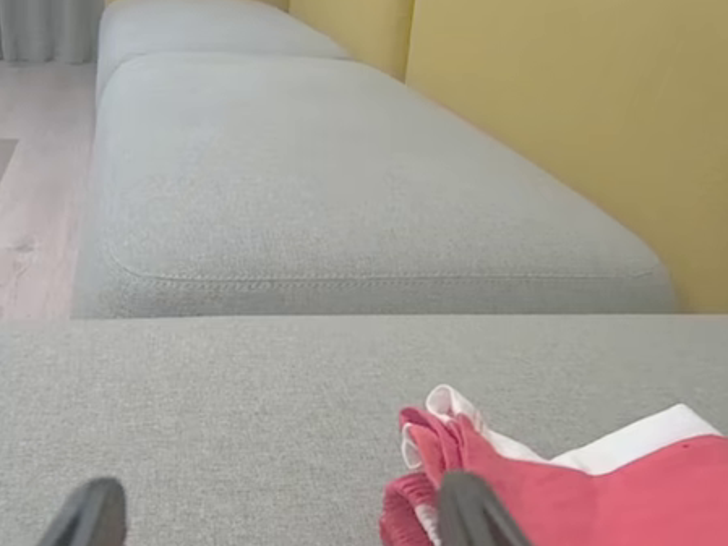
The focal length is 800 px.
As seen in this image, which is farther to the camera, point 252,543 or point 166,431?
point 166,431

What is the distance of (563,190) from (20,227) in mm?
1188

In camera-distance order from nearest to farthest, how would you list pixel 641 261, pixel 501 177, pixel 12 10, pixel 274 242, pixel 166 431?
1. pixel 166 431
2. pixel 274 242
3. pixel 641 261
4. pixel 501 177
5. pixel 12 10

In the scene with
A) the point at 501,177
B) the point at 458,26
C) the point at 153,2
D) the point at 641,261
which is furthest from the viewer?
the point at 153,2

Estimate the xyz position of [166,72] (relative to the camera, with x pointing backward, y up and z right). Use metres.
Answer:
(-1.364, 0.328, -0.330)

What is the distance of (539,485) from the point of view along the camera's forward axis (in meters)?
0.28

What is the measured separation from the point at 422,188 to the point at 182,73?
0.67 metres

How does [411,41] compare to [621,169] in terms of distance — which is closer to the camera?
[621,169]

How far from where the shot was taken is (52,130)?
247.0 cm

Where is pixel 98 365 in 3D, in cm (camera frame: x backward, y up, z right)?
(-42.8, -5.0, -14.8)

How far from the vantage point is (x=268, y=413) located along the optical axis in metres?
0.39

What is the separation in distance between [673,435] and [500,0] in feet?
3.62

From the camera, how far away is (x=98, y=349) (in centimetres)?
45.2

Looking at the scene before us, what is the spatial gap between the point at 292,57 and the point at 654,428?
1.49 metres

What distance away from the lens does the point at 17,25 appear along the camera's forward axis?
11.540 ft

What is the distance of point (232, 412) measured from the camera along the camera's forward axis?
15.16 inches

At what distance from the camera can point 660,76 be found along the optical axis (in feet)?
3.03

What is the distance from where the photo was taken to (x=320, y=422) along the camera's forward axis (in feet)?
1.25

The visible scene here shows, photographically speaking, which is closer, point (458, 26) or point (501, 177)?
point (501, 177)

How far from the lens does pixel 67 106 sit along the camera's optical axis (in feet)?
9.14

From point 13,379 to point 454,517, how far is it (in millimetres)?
369

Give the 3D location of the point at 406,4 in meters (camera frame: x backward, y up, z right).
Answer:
(-1.765, 0.539, 0.077)

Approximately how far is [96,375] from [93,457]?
0.09 metres
